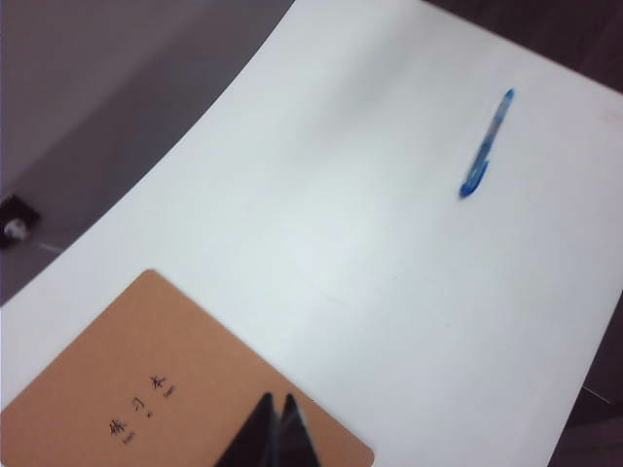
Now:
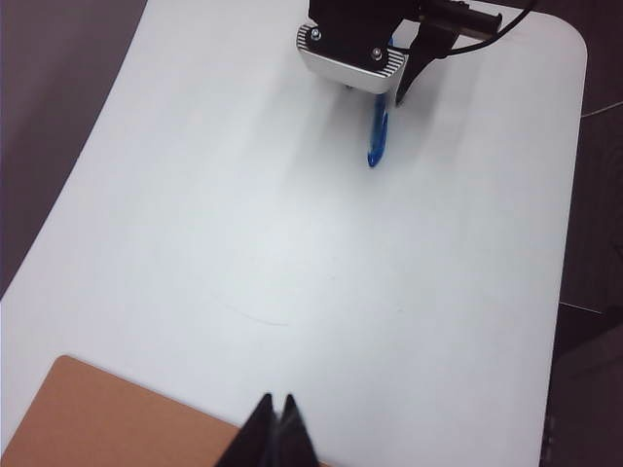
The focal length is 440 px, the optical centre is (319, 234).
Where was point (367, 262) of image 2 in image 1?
[430, 276]
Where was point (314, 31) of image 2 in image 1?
moved
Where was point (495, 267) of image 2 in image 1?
[545, 317]
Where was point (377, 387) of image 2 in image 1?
[408, 385]
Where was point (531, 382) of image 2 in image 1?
[547, 427]
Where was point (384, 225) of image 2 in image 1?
[455, 249]
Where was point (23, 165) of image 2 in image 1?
[132, 99]
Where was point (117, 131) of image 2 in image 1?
[246, 97]
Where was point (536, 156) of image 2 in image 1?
[610, 233]
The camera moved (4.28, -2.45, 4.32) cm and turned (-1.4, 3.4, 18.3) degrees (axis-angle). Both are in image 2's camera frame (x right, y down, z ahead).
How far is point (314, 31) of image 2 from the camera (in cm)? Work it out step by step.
Same point in image 1: it moved, so can't triangulate
Depth by eye ~ 30.4 cm
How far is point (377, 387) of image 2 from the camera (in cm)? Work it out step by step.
Same point in image 1: (408, 385)
Lens distortion: small
With the camera's turn undone = (408, 385) rotated by (1.4, -3.4, -18.3) degrees = (421, 341)
Disparity in y = 341 - 387 = -46 px
Pixels from centre = 341 - 234 = 107 px
Depth = (focal length * move down - pixels from centre * move ahead) / disparity = (440 * (-2.45) - 107 * 4.32) / (-46) = (-1078 - 462.24) / (-46) = -1540.24 / (-46) = 33.5 cm
